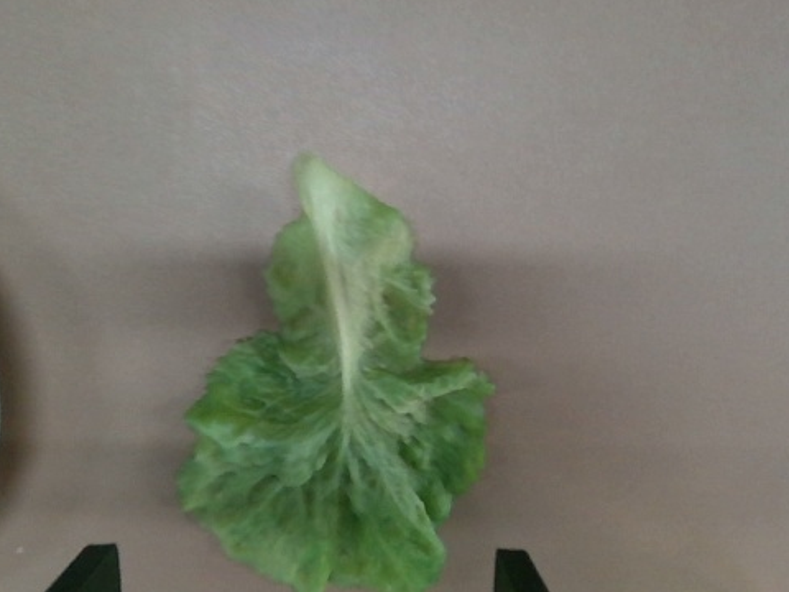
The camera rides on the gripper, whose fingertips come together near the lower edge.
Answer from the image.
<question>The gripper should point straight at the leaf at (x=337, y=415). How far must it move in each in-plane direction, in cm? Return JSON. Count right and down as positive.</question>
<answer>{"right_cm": 0.5, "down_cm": -2.0}</answer>
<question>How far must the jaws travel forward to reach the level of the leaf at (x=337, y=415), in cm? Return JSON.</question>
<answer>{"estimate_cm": 8.0}</answer>
